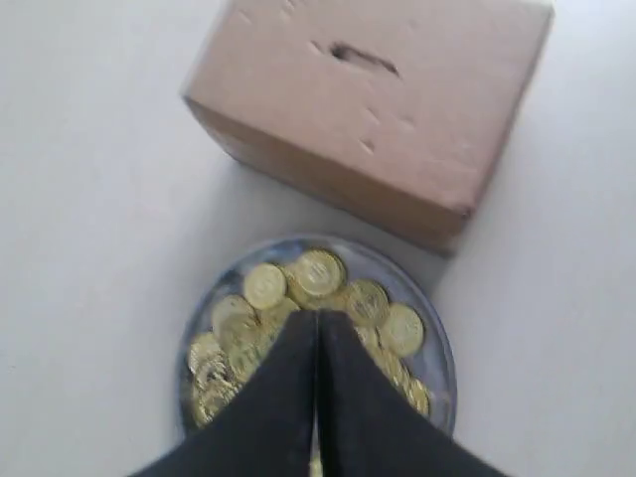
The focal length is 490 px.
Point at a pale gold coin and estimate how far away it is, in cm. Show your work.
Location: (265, 283)
Edges: (248, 302), (280, 270)
Apparent span = √((280 - 248)² + (302 - 270)²) = 45 px
Actual span ≈ 3.4 cm
Distance from the camera = focal length × actual span / apparent span = 490 × 3.4 / 45 = 37.0 cm
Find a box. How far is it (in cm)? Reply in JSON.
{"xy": [376, 104], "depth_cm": 29.5}
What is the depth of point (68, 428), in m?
0.391
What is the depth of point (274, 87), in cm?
31.2
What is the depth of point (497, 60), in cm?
28.5
